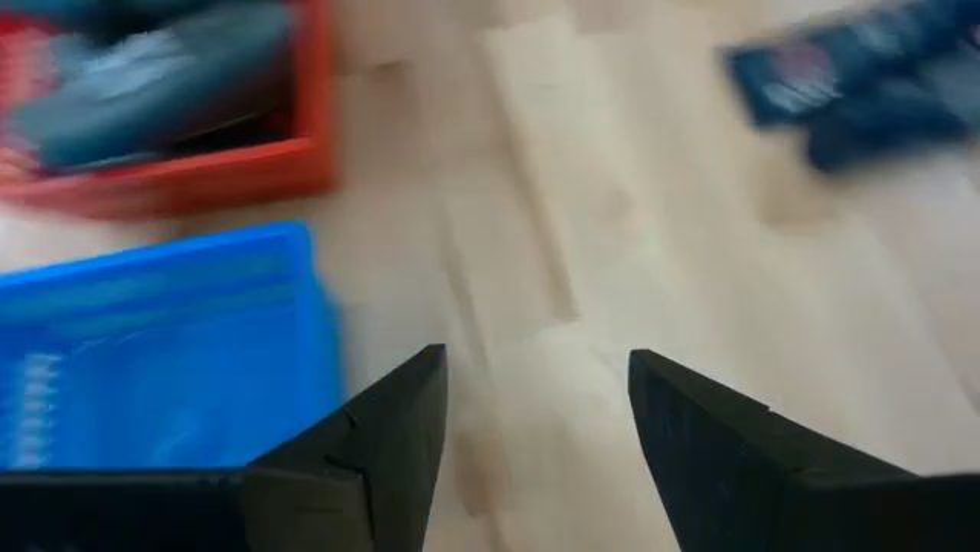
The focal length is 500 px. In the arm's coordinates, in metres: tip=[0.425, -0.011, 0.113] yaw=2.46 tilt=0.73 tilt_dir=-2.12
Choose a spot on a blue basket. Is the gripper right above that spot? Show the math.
Blue basket: at (155, 361)
Going straight down, the gripper lands at: (549, 414)
Gap right in the image ≈ -0.163 m
Gap up in the image ≈ 0.023 m
Image right, in the arm's axes = (cos(yaw), sin(yaw)) = (cos(2.46), sin(2.46)) = (-0.777, 0.630)
Image up, in the arm's axes = (-sin(yaw), cos(yaw)) = (-0.630, -0.777)
Move = gap right · image right + gap up · image up = -0.163 · (-0.777, 0.630) + 0.023 · (-0.630, -0.777) = (0.112, -0.121) m
Goal = tip + move = (0.425, -0.011) + (0.112, -0.121) = (0.537, -0.132) m
Distance to move = √(0.112² + (-0.121)²) = 0.165 m
Lined up (within 0.02 m)? 0.165 ≥ 0.02, so no
